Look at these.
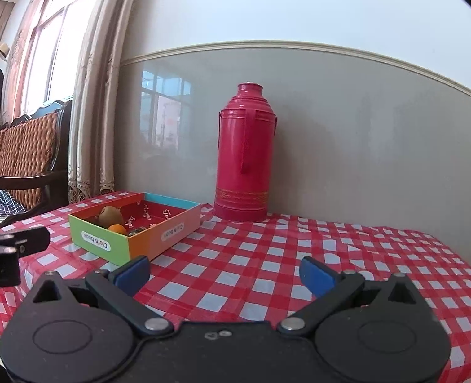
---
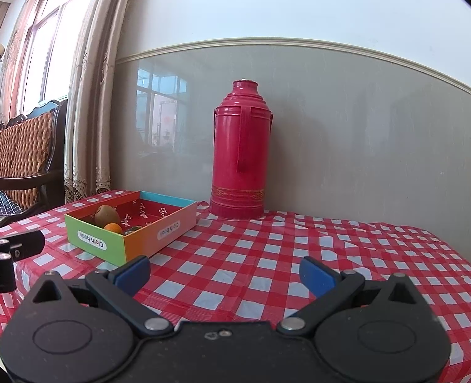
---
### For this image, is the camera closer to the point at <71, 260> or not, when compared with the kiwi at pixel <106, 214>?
Yes

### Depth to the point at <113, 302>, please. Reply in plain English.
It's about 6.1 cm away.

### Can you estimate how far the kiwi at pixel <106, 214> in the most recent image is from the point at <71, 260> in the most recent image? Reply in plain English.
That's roughly 12.4 cm.

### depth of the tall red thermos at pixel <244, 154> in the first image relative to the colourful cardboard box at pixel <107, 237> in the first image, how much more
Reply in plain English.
22.6 cm, approximately.

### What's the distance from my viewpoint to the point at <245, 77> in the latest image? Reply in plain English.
It's 66.8 cm away.

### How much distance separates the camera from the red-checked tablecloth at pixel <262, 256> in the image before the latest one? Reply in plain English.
It's about 40.6 cm away.

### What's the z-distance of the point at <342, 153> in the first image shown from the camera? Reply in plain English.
The point at <342, 153> in the first image shown sits about 63.2 cm away.

